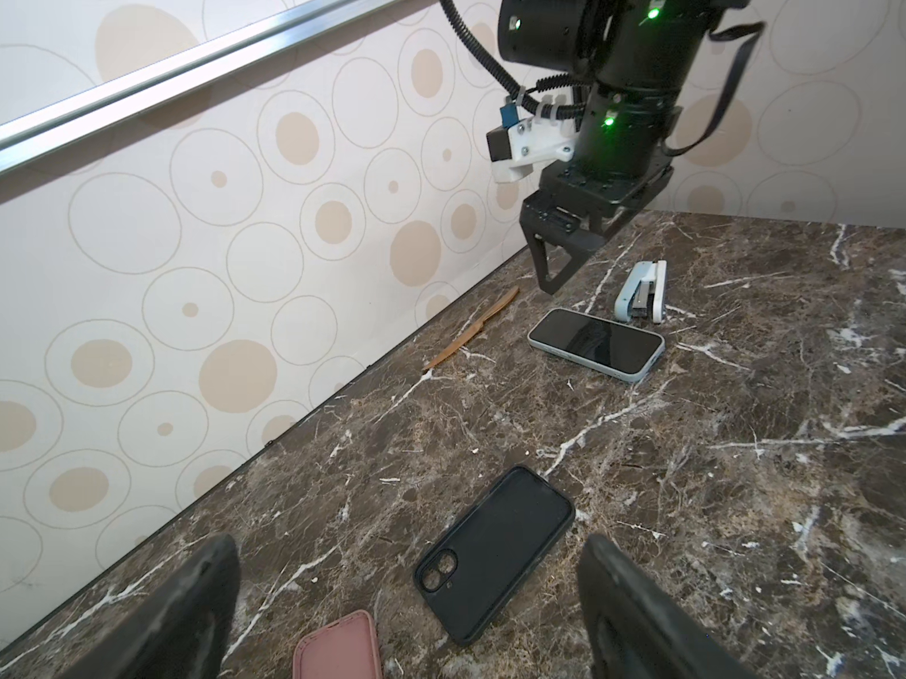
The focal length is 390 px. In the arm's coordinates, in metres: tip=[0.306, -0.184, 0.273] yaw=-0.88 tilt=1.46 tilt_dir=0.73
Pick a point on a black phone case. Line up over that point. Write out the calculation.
Black phone case: pixel (499, 541)
Where the gripper would land: below the picture
Offset right in the picture ≈ -0.002 m
Offset up in the picture ≈ 0.147 m
Picture right, in the arm's axes = (cos(yaw), sin(yaw)) = (cos(-0.88), sin(-0.88)) = (0.637, -0.771)
Picture up, in the arm's axes = (-sin(yaw), cos(yaw)) = (0.771, 0.637)
Move = offset right * picture right + offset up * picture up = -0.002 * (0.637, -0.771) + 0.147 * (0.771, 0.637) = (0.112, 0.095) m
Target = tip + move = (0.306, -0.184) + (0.112, 0.095) = (0.418, -0.089) m
Length of the move = sqrt(0.112^2 + 0.095^2) = 0.147 m
Already lined up (within 0.02 m)? 0.147 >= 0.02, so no
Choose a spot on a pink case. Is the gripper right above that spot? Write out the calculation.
Pink case: pixel (338, 651)
Where the gripper would land: below the picture
Offset right in the picture ≈ -0.155 m
Offset up in the picture ≈ 0.088 m
Picture right, in the arm's axes = (cos(yaw), sin(yaw)) = (cos(-0.88), sin(-0.88)) = (0.637, -0.771)
Picture up, in the arm's axes = (-sin(yaw), cos(yaw)) = (0.771, 0.637)
Move = offset right * picture right + offset up * picture up = -0.155 * (0.637, -0.771) + 0.088 * (0.771, 0.637) = (-0.031, 0.176) m
Target = tip + move = (0.306, -0.184) + (-0.031, 0.176) = (0.275, -0.008) m
Length of the move = sqrt((-0.031)^2 + 0.176^2) = 0.179 m
Lined up (within 0.02 m)? 0.179 >= 0.02, so no
